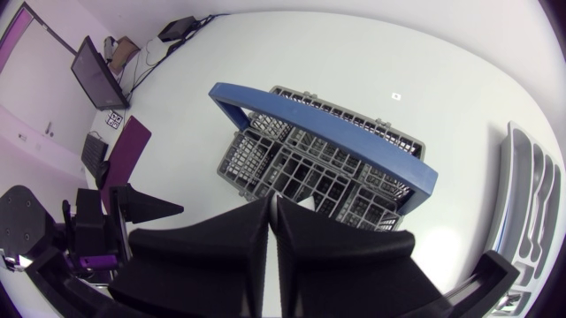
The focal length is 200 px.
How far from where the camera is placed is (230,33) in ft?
2.04

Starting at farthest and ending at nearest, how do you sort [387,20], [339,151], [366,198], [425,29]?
[387,20] → [425,29] → [339,151] → [366,198]

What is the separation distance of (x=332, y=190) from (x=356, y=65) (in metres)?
0.32

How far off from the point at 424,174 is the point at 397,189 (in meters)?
0.09

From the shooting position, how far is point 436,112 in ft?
0.95

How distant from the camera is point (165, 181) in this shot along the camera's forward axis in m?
0.45

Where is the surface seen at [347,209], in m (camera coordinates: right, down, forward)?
(0.071, 0.060, 0.183)

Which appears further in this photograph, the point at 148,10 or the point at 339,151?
the point at 148,10

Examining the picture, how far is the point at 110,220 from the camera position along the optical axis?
15.3 centimetres

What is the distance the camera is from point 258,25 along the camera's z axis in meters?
0.58

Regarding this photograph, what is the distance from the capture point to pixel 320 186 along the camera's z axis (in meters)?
0.21

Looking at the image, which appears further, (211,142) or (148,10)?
(148,10)

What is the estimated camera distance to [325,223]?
6.2 cm

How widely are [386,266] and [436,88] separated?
0.44m

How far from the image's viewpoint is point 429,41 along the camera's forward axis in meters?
0.35

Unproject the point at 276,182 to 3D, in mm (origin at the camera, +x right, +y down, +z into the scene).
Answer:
(1, 37, 222)

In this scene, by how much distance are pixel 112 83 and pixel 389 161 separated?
3.003ft

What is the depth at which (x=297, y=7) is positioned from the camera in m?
0.55

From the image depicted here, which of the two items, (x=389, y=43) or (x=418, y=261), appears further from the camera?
(x=389, y=43)

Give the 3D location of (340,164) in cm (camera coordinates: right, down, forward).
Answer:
(7.0, 1.7, 20.6)

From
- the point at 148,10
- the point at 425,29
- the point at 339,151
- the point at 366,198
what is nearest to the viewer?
the point at 366,198

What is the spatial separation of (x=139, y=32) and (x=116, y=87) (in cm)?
106.8

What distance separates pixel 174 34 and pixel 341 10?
29.19 inches
